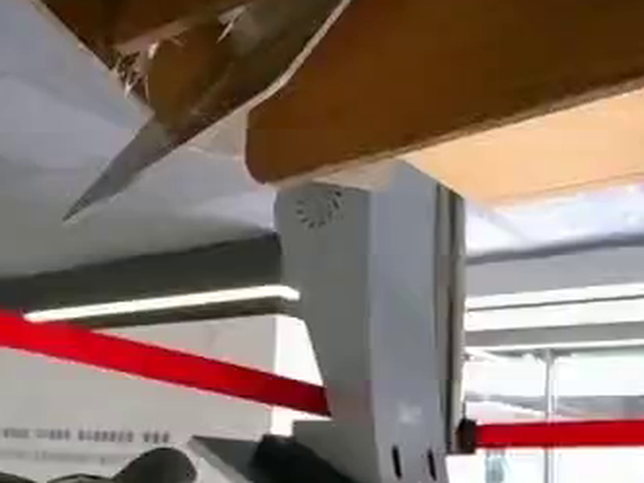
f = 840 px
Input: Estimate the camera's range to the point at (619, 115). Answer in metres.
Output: About 0.476 metres.
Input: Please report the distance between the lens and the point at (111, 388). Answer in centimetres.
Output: 387.3 centimetres from the camera.
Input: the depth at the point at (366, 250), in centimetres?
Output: Looks like 131.2 centimetres.
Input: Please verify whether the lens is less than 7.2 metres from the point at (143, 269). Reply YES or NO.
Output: YES
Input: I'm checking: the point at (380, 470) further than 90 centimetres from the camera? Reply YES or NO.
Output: YES
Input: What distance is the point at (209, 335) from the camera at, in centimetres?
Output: Depth: 357.2 centimetres.
